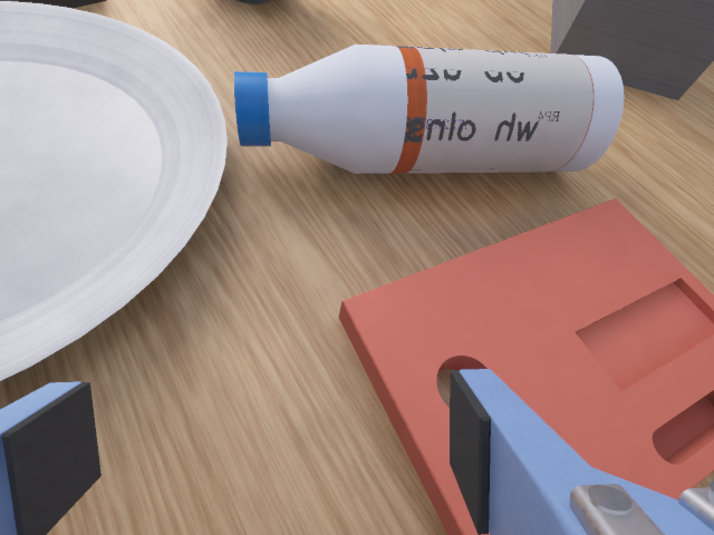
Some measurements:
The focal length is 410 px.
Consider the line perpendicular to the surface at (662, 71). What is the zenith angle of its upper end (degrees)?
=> 90
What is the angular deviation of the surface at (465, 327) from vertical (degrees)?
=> 90
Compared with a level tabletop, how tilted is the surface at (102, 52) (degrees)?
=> 26
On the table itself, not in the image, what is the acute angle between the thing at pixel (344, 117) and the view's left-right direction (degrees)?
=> 8
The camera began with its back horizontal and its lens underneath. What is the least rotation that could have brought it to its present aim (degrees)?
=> 34
